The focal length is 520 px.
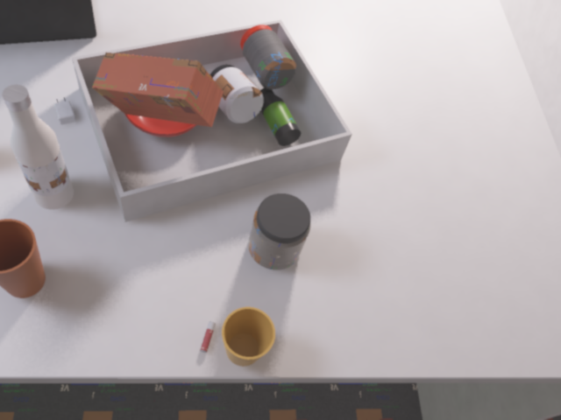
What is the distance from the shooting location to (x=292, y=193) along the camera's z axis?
0.912 meters

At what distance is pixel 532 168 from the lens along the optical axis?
1031 mm

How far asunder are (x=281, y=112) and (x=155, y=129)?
0.227 meters

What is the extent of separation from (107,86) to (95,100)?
16.6cm

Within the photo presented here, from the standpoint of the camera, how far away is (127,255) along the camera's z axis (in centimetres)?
80.6

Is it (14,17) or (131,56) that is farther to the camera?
(14,17)

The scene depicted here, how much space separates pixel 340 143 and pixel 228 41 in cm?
30.8

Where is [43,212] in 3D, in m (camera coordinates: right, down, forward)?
(-0.373, 0.004, 0.821)

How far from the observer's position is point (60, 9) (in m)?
0.931

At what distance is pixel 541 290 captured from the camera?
0.891m

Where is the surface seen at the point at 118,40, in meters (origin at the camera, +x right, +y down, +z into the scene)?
(-0.321, -0.337, 1.037)

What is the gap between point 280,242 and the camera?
29.71 inches

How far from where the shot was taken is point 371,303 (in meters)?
0.829

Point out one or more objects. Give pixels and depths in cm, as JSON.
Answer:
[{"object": "jar", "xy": [279, 231], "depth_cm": 75.0}, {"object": "plug", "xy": [65, 112], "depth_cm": 90.3}, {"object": "battery", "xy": [208, 337], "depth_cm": 74.9}, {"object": "box", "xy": [159, 87], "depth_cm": 76.7}]

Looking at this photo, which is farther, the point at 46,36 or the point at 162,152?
the point at 46,36

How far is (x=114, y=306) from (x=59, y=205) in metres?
0.193

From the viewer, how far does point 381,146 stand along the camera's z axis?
3.281 feet

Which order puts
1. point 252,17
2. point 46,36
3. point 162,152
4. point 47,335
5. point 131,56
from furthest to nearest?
point 252,17 → point 46,36 → point 162,152 → point 131,56 → point 47,335
